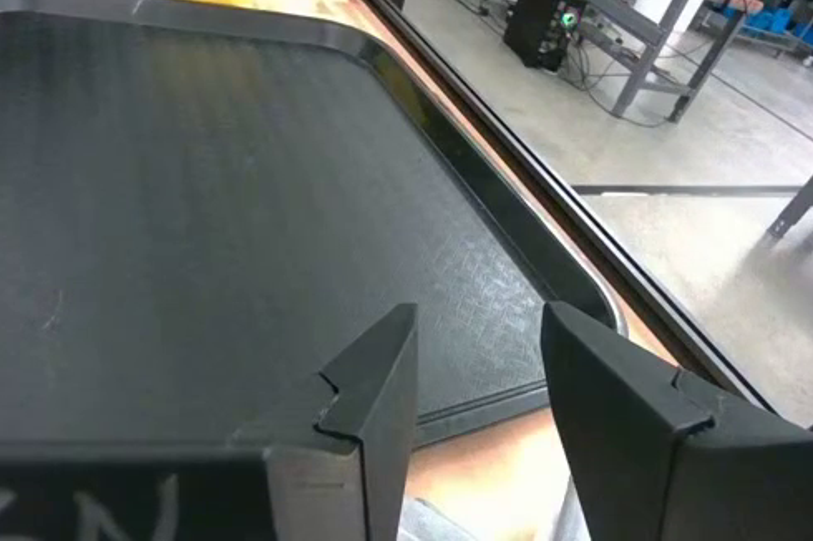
- How far ahead of the fingertips, along the approach axis, is the tray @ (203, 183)? [cm] Number only.
= 22.1
- To center the gripper on the tray, go left or right?
= left
